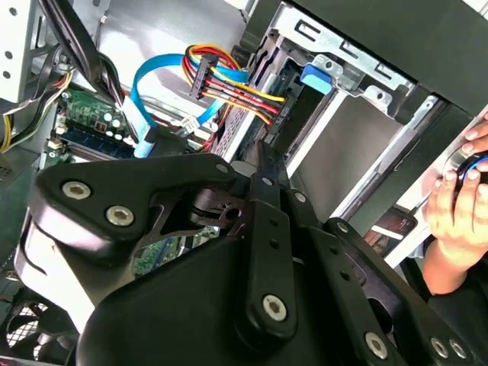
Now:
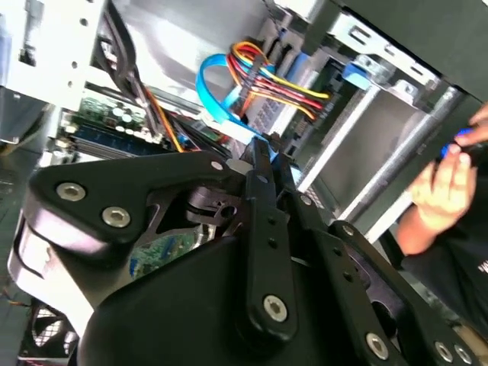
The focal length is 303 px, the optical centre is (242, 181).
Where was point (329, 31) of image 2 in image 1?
[273, 26]
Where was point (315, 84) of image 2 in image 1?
[273, 87]
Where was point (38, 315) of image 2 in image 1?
[20, 312]
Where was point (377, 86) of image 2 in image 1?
[343, 92]
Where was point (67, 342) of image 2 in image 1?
[40, 344]
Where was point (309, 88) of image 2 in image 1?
[267, 92]
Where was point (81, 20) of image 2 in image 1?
[11, 10]
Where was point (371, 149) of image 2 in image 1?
[356, 166]
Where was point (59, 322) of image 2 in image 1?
[37, 323]
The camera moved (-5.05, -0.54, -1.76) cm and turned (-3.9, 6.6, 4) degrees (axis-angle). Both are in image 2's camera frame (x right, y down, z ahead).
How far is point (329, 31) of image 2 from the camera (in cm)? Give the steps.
Match in image 1: (273, 26)
Lens distortion: small
With the camera's turn undone = (273, 26) rotated by (3.9, -6.6, -4) degrees = (227, -1)
Parallax in x = 227 − 329 = -102 px
Pixels from centre = 227 − 242 = -15 px
Depth = (focal length × move right − pixels from centre × move ahead) ÷ parallax = (303 × (-5.05) − (-15) × (-1.76)) ÷ (-102) = (-1530.15 − 26.4) ÷ (-102) = -1556.55 ÷ (-102) = 15.3 cm
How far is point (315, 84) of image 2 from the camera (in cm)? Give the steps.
Match in image 1: (273, 87)
Lens distortion: small
With the camera's turn undone = (273, 87) rotated by (3.9, -6.6, -4) degrees = (231, 64)
Parallax in x = 231 − 315 = -84 px
Pixels from centre = 231 − 242 = -11 px
Depth = (focal length × move right − pixels from centre × move ahead) ÷ parallax = (303 × (-5.05) − (-11) × (-1.76)) ÷ (-84) = (-1530.15 − 19.36) ÷ (-84) = -1549.51 ÷ (-84) = 18.4 cm
